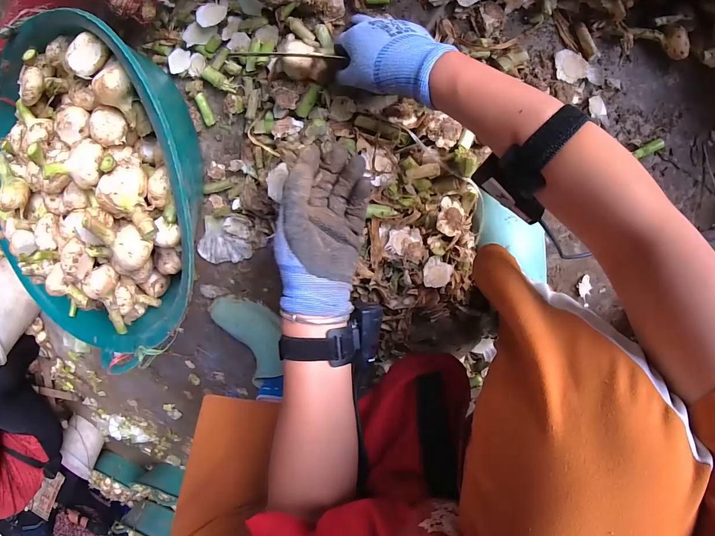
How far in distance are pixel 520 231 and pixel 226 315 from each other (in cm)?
48.2

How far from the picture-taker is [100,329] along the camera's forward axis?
481mm

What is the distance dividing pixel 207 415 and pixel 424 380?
1.108ft

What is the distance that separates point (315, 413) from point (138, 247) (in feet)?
0.852

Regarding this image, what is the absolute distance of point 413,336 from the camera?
1.595 ft

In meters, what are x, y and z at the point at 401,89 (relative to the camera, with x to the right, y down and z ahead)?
(0.037, -0.153, 0.274)

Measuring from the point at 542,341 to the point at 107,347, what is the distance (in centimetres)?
61.5

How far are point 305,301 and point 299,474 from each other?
0.522 ft

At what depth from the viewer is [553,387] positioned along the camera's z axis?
15.0 cm

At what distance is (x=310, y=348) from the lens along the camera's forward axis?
31.3 centimetres

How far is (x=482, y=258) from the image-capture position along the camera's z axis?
1.050 ft

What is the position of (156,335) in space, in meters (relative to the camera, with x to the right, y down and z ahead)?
(-0.284, 0.093, 0.436)

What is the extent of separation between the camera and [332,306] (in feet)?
1.043

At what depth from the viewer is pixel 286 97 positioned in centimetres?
37.5

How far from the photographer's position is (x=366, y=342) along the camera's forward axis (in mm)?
358

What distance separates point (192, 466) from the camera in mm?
406

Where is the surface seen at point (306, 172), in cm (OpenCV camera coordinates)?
(-4.6, -8.6, 30.7)
